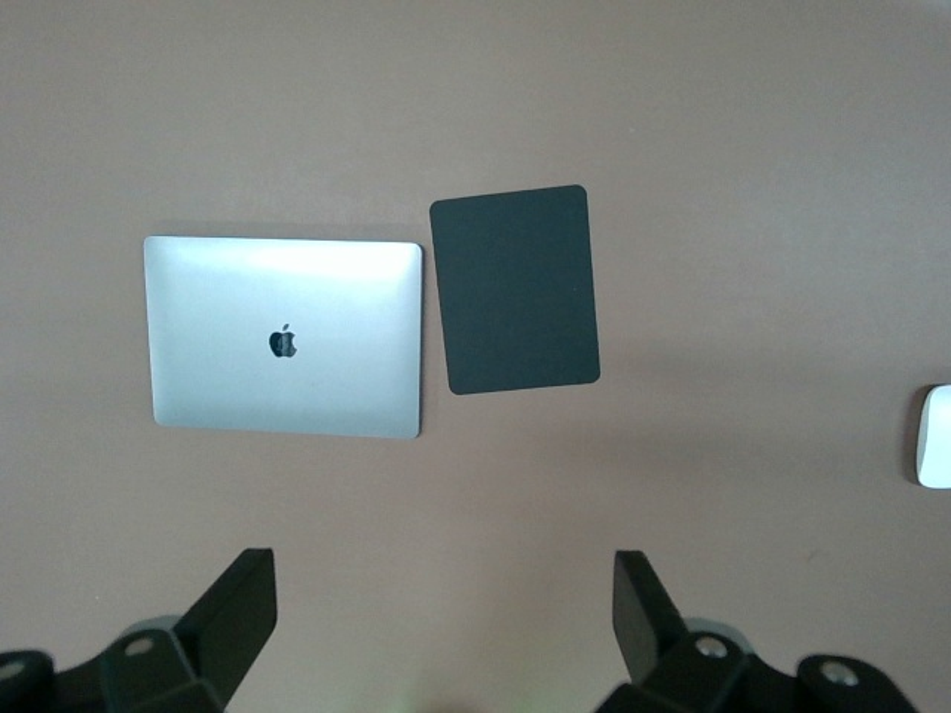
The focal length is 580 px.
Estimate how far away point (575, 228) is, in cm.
59.8
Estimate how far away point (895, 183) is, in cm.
57.9
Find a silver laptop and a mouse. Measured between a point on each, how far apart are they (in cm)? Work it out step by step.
Silver laptop: at (278, 334), depth ≈ 62.2 cm
Mouse: at (929, 427), depth ≈ 59.3 cm
Offset across the image ≈ 69.2 cm
Depth offset = 62.2 − 59.3 = 2.9 cm
Distance = √(offset across the image² + depth offset²) = √(69.2² + 2.9²) = 69.3 cm
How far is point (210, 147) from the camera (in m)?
0.604
